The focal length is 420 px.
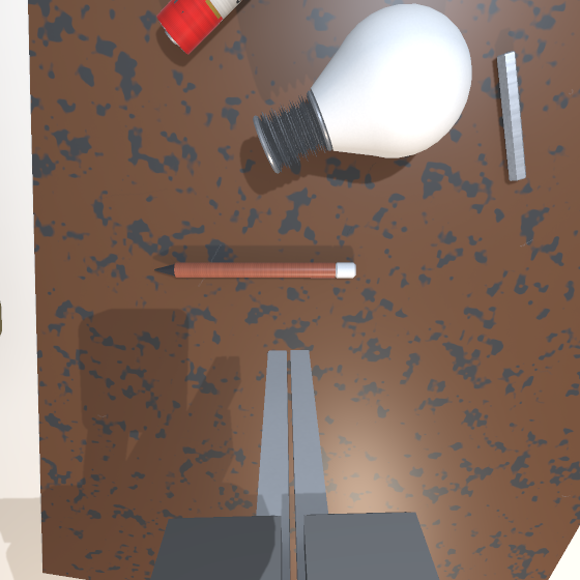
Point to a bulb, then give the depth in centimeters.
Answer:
[378,90], 14.6 centimeters

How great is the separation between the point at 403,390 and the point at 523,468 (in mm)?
98

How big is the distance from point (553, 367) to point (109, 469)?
283 mm

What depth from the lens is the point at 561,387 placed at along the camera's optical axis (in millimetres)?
243

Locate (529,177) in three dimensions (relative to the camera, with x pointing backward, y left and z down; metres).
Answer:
(-0.204, -0.118, -0.055)

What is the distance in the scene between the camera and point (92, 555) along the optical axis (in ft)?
0.991

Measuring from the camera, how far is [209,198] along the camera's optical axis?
21.2cm

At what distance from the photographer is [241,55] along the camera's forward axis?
0.189m

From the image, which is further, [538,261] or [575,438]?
[575,438]

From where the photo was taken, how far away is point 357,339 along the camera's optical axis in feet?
0.776

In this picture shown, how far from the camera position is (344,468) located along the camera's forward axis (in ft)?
0.880

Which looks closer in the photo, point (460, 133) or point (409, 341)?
point (460, 133)

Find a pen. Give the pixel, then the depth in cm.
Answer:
[260, 269], 21.6 cm

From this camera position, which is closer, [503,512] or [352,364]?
[352,364]

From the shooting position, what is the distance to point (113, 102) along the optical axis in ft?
0.648

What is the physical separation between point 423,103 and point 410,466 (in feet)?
0.714

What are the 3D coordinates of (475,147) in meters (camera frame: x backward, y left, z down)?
(-0.200, -0.089, -0.068)

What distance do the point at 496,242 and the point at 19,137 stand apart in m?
0.246

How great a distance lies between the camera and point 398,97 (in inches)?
5.70
